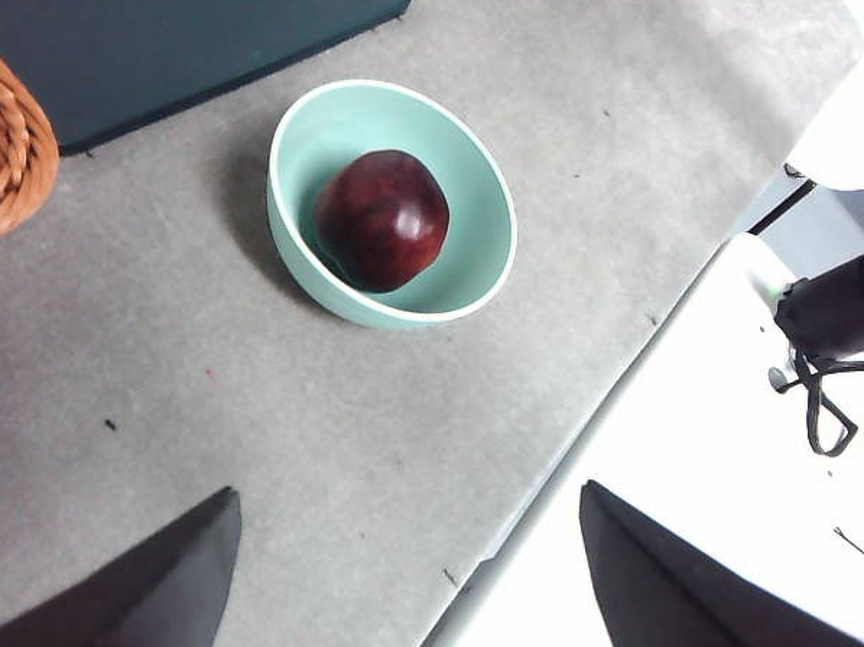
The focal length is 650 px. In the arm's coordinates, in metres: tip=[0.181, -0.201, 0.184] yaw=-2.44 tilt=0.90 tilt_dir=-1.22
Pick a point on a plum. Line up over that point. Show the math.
Plum: at (383, 220)
Spot straight below the gripper: (249, 594)
Offset right in the image ≈ 0.030 m
Offset up in the image ≈ 0.147 m
Image right, in the arm's axes = (cos(yaw), sin(yaw)) = (cos(-2.44), sin(-2.44)) = (-0.764, -0.645)
Image up, in the arm's axes = (-sin(yaw), cos(yaw)) = (0.645, -0.764)
Move = offset right × image right + offset up × image up = 0.030 × (-0.764, -0.645) + 0.147 × (0.645, -0.764) = (0.072, -0.132) m
New position = tip + move = (0.181, -0.201) + (0.072, -0.132) = (0.253, -0.333) m
Length of the move = √(0.072² + (-0.132)²) = 0.150 m
Lined up already (within 0.02 m)? 0.150 ≥ 0.02, so no
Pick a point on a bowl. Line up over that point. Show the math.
Bowl: at (477, 286)
Spot straight below the gripper: (249, 594)
Offset right in the image ≈ 0.082 m
Offset up in the image ≈ 0.133 m
Image right, in the arm's axes = (cos(yaw), sin(yaw)) = (cos(-2.44), sin(-2.44)) = (-0.764, -0.645)
Image up, in the arm's axes = (-sin(yaw), cos(yaw)) = (0.645, -0.764)
Move = offset right × image right + offset up × image up = 0.082 × (-0.764, -0.645) + 0.133 × (0.645, -0.764) = (0.023, -0.155) m
New position = tip + move = (0.181, -0.201) + (0.023, -0.155) = (0.204, -0.356) m
Length of the move = √(0.023² + (-0.155)²) = 0.157 m
Lined up already (within 0.02 m)? 0.157 ≥ 0.02, so no
